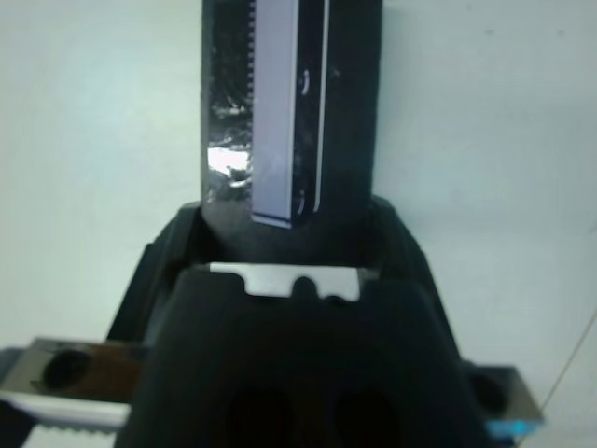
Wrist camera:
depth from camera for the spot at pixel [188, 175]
148 mm.

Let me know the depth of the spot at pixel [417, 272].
77 mm.

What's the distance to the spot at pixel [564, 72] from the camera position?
130 mm.

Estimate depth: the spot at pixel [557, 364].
165 mm.

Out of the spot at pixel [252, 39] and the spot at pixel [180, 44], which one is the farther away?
The spot at pixel [180, 44].

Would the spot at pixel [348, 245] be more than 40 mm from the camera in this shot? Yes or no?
Yes.

